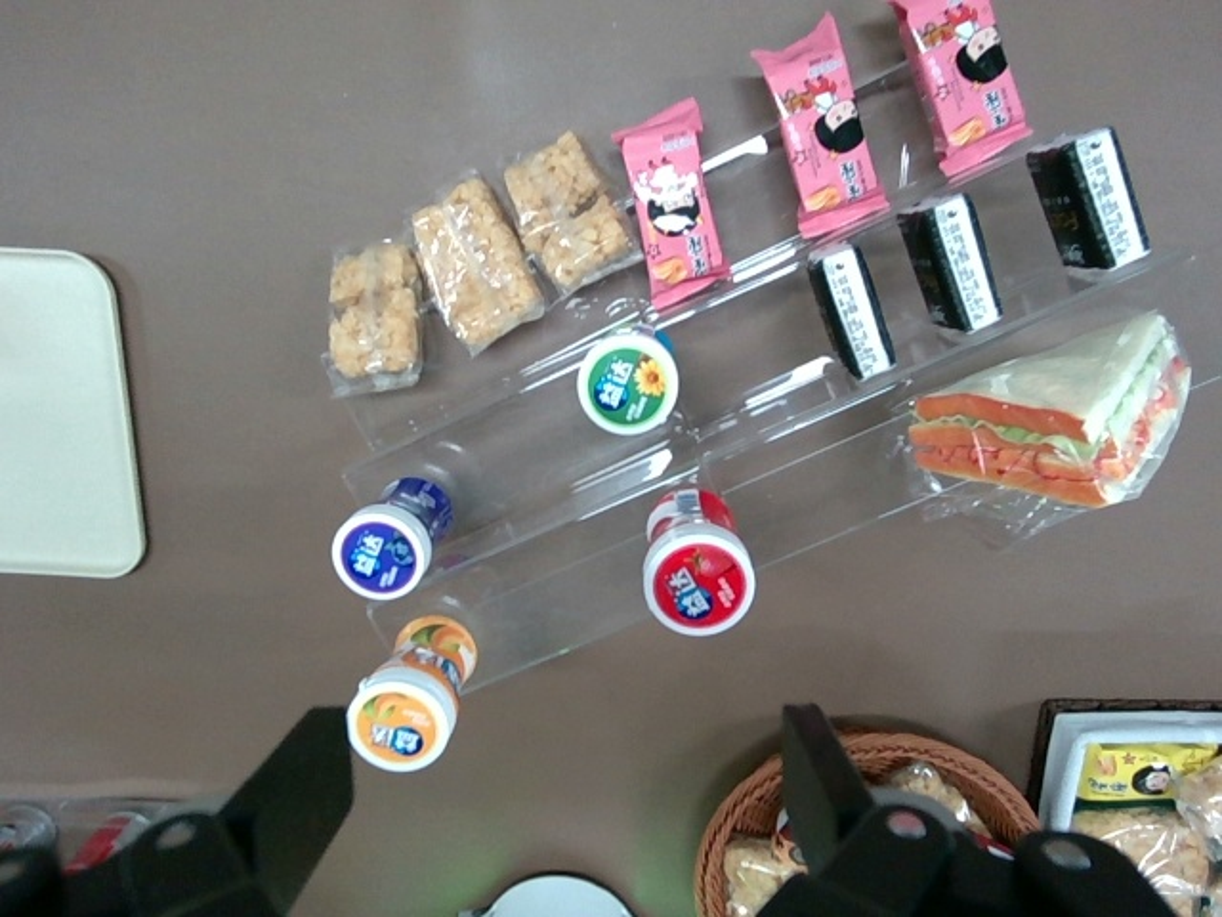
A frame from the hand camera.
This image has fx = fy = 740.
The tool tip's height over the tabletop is 17 inches.
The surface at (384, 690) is 9 inches above the tabletop.
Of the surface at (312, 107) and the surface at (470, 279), the surface at (470, 279) is higher.
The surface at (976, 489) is 7 inches above the tabletop.
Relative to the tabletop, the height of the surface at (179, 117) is 0 inches.
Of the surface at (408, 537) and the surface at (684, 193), the surface at (684, 193) is lower.
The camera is 22 inches above the tabletop.
